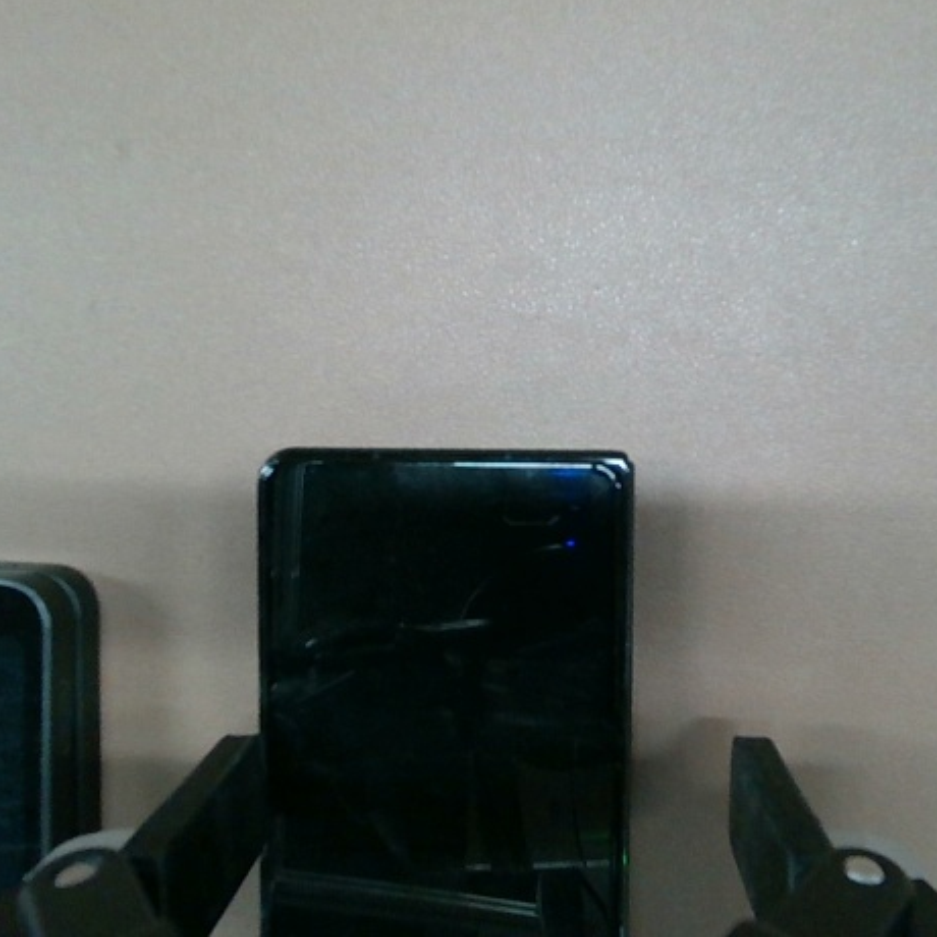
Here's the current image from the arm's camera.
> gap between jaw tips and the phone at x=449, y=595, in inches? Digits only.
1.8
